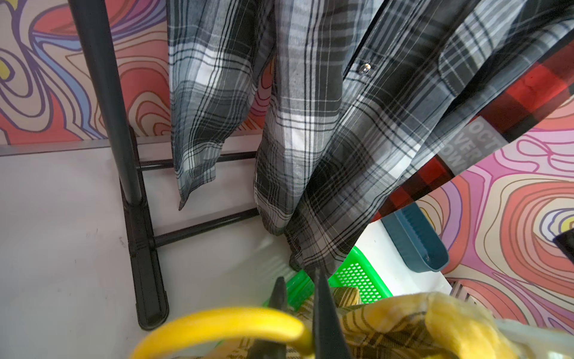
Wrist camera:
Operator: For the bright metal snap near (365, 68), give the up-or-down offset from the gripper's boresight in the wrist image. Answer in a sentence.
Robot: In the eye-in-hand camera, the up/down gap between the gripper's aim and the bright metal snap near (365, 68) is 0.088 metres up.
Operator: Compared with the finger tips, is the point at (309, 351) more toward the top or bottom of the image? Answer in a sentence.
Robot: The point at (309, 351) is closer to the bottom edge than the finger tips.
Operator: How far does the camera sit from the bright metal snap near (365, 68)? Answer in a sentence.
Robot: As far as I can tell, the bright metal snap near (365, 68) is 0.230 metres from the camera.
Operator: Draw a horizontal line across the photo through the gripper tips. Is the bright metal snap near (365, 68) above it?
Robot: Yes.
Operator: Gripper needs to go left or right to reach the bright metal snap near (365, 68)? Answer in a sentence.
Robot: To grasp the bright metal snap near (365, 68), the jaws have to slide right.
